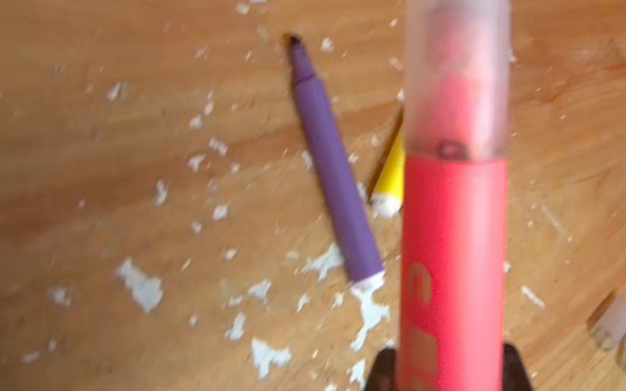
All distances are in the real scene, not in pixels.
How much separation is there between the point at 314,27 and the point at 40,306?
161 millimetres

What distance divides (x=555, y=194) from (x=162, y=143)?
23.5 cm

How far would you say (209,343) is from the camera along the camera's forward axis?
0.23 meters

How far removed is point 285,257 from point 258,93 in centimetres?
7.4

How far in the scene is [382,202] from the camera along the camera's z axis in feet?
0.83

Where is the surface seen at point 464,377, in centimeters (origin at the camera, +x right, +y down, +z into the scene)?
(1.8, 1.9, 6.1)

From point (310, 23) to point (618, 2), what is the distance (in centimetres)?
32.2

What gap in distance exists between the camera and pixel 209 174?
238mm

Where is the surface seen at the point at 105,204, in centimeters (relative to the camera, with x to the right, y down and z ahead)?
(-7.6, 0.0, 22.3)

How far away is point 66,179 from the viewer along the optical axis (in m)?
0.22

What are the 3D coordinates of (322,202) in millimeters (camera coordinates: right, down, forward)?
(7, 2, 254)

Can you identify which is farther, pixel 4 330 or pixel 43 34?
pixel 43 34

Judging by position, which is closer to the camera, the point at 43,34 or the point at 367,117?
the point at 43,34

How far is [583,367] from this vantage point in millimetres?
291

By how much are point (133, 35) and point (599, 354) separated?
30.3cm

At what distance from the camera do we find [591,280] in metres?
0.31

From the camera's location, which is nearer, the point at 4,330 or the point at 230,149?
the point at 4,330

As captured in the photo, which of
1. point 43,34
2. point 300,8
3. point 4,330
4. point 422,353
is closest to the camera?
point 422,353

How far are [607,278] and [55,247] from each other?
302 mm

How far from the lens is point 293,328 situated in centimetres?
23.7

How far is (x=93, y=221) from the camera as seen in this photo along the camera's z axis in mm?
220

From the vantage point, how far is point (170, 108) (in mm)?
238

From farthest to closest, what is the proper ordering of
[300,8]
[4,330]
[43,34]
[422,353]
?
1. [300,8]
2. [43,34]
3. [4,330]
4. [422,353]
